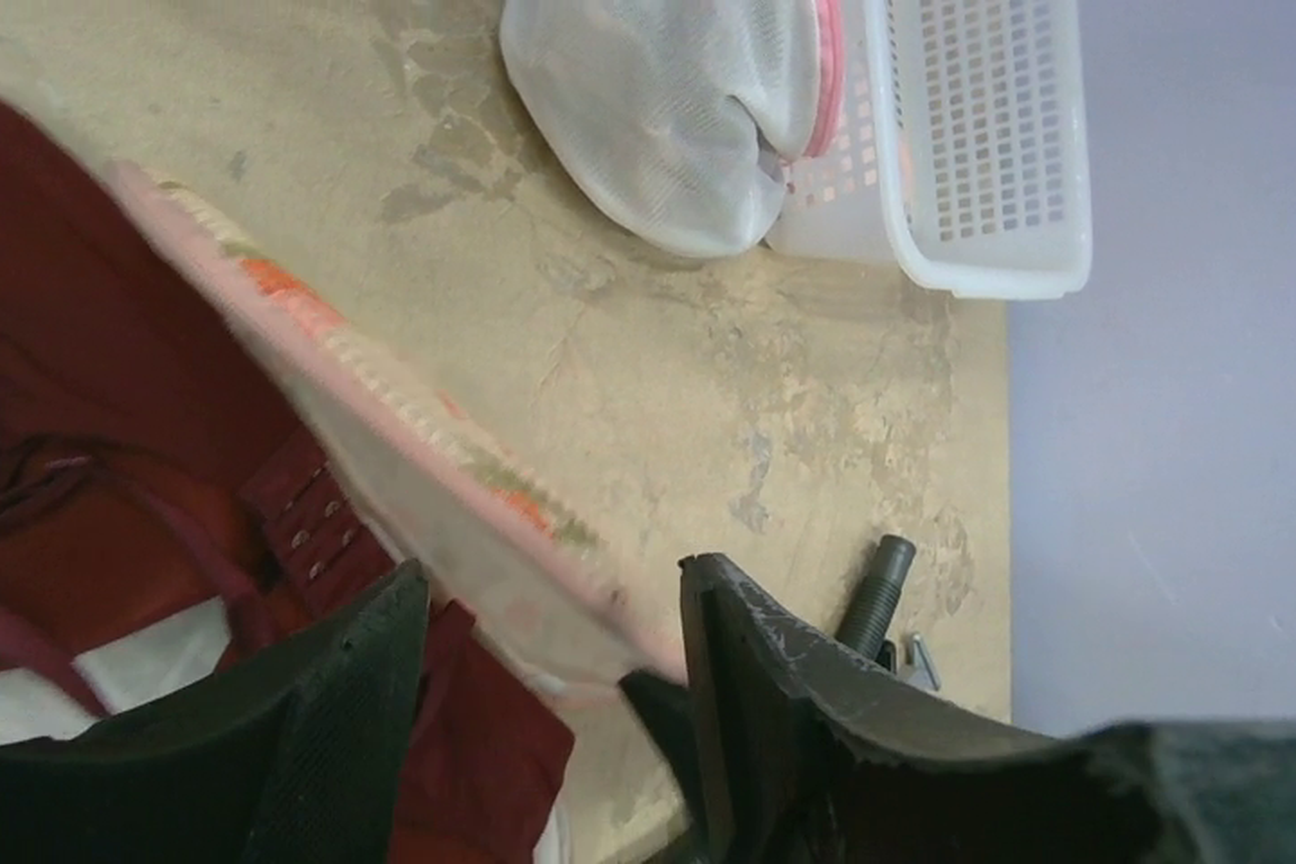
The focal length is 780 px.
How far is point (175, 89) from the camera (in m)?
0.250
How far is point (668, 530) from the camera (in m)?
0.391
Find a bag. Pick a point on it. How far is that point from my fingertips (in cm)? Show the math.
Where the fingertips would meet: at (566, 570), depth ≈ 14.8 cm
Bag: at (677, 90), depth ≈ 27.4 cm
Ahead = object depth - fingertip depth = 27.4 - 14.8 = 12.6 cm
Right of the fingertips ≈ 3.3 cm
Down from the fingertips ≈ -14.9 cm
Total distance = √(ahead² + right² + down²) = √(12.6² + 3.3² + (-14.9)²) = 19.8 cm
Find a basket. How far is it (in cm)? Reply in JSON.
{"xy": [942, 193], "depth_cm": 54.8}
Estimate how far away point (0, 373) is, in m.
0.190
